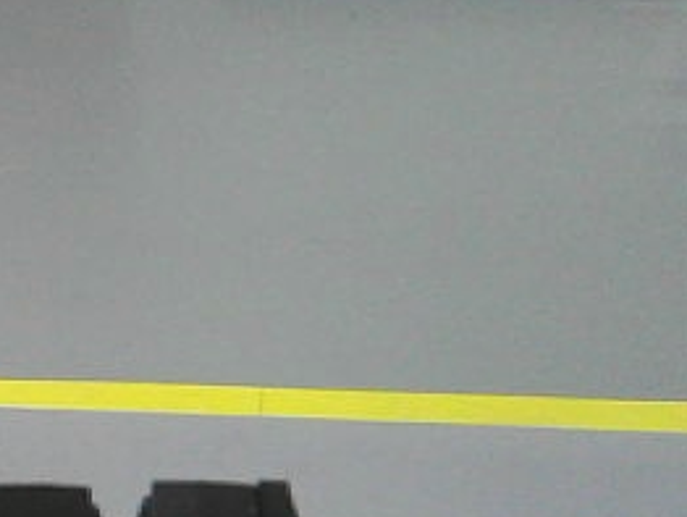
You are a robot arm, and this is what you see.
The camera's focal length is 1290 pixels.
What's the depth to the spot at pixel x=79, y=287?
around 5.7 feet

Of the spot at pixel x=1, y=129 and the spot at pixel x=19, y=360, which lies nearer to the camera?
the spot at pixel x=19, y=360

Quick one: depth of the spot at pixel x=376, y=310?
around 5.6 feet

